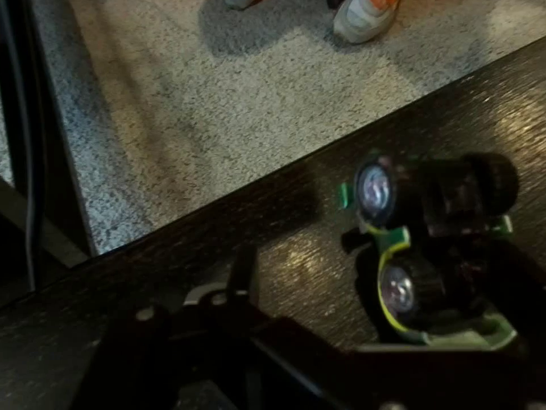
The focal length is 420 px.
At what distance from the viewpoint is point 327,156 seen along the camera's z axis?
23.1cm

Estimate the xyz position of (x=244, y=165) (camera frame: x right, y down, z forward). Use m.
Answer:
(-0.049, -0.069, 0.737)

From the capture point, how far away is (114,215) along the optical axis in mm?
704

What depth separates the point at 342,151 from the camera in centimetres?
23.2

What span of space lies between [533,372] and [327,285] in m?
0.119

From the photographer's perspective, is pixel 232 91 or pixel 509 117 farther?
pixel 232 91

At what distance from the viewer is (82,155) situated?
0.785 meters

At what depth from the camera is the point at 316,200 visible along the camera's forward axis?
0.217 m

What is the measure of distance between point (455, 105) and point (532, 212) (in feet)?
0.255

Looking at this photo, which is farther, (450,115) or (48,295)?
(450,115)

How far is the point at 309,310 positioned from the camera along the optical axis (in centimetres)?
18.6

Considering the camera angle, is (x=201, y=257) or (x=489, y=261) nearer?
(x=489, y=261)

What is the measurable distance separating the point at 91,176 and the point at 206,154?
0.203m

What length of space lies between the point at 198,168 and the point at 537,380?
0.700 metres

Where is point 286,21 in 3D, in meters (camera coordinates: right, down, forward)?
(0.031, -0.420, 0.957)

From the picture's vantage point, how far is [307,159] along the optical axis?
23.2 centimetres

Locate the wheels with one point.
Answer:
[375,191]

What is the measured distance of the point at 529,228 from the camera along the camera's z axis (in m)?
0.197
